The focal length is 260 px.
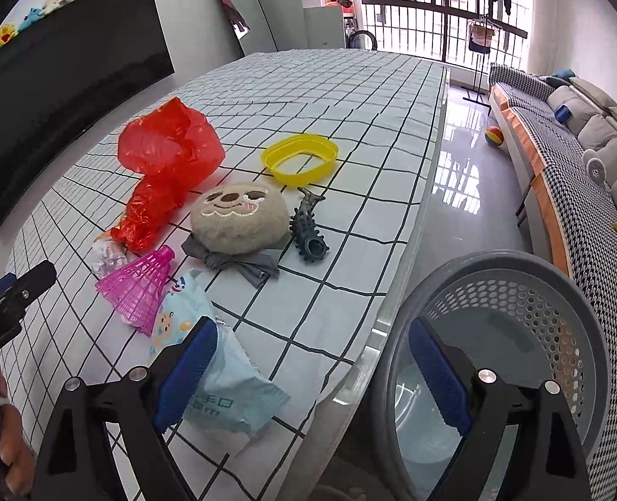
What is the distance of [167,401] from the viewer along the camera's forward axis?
6.2cm

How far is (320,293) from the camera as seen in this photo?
171 millimetres

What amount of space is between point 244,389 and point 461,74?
152.89 inches

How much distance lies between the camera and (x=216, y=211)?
167 mm

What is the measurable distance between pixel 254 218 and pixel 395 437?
17.0cm

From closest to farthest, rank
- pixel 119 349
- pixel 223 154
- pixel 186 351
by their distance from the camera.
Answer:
pixel 186 351, pixel 119 349, pixel 223 154

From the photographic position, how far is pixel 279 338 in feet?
0.506

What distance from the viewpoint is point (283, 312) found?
16.6cm

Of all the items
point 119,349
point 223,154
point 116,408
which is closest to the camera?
point 116,408

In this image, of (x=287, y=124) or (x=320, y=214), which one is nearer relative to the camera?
(x=320, y=214)

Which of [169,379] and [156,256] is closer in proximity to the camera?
[169,379]

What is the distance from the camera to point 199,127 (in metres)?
0.207

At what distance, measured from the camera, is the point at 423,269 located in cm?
102.0

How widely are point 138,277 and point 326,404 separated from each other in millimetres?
155

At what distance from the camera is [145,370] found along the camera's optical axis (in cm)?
6.7

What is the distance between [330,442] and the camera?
11.6cm

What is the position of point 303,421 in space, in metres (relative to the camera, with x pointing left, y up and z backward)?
(0.003, -0.090, -0.116)

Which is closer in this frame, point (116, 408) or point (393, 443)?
point (116, 408)

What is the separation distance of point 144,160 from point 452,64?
3.843 m

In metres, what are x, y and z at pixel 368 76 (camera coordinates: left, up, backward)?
(-0.131, 0.388, -0.473)

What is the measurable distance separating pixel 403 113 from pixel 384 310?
30.9 cm

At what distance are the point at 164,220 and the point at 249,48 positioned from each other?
7.065ft

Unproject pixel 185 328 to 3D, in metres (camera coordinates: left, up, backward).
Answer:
(0.063, -0.039, -0.118)
